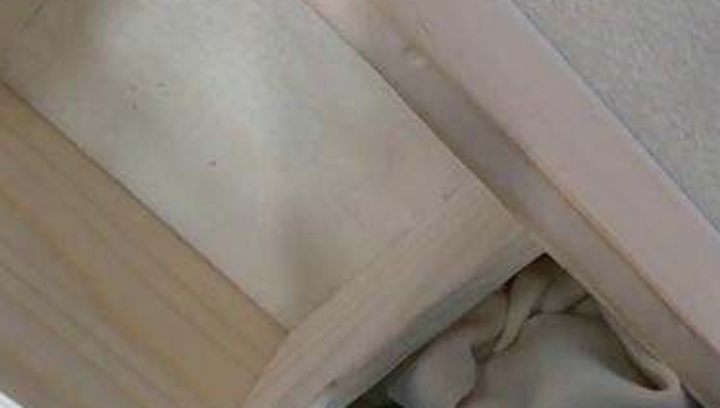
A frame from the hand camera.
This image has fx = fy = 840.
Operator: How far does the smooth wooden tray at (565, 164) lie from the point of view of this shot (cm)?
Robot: Close to 9.8 centimeters.
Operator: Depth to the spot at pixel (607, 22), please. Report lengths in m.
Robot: Estimated at 0.136 meters.
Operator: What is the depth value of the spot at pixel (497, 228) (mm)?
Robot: Its depth is about 116 millimeters.
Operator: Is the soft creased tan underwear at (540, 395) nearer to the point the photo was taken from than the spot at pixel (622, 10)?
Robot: yes
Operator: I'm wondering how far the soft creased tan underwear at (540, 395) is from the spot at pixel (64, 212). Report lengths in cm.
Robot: I'd say 9.0 centimeters.
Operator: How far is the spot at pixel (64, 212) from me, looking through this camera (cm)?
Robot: It's 15.7 centimeters away.
